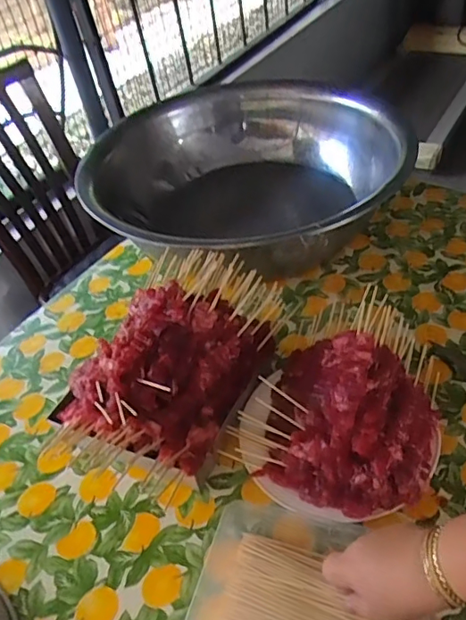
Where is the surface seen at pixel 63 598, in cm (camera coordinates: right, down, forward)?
(-18.9, 32.3, 59.4)

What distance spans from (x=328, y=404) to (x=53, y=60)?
140.9 centimetres

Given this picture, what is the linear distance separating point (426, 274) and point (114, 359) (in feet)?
1.822

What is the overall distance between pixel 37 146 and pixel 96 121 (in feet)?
0.963

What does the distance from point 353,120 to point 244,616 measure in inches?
37.77

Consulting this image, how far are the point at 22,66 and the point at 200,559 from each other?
1375 millimetres

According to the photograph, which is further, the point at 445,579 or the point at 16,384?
the point at 16,384

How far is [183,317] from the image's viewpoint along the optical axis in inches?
27.56

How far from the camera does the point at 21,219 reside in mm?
1483

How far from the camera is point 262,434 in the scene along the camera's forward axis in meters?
0.669

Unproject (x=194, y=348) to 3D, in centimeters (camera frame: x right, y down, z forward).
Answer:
(-4.9, 5.0, 68.7)

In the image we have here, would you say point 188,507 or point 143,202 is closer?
point 188,507

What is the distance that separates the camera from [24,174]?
4.889 feet

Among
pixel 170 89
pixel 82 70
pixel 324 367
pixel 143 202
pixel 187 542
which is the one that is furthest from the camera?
pixel 170 89

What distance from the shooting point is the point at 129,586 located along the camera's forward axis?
1.948 feet

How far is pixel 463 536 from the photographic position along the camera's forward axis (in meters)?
0.402

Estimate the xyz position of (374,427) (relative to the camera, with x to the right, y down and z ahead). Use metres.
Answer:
(0.162, 0.135, 0.600)

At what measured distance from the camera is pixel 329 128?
1.189 metres

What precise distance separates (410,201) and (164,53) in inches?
59.86

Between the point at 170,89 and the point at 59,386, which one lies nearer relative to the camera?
the point at 59,386

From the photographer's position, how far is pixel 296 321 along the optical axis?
867 mm

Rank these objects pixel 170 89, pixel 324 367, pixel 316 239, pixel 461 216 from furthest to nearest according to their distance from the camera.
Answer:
pixel 170 89
pixel 461 216
pixel 316 239
pixel 324 367

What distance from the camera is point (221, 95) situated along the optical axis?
1132mm
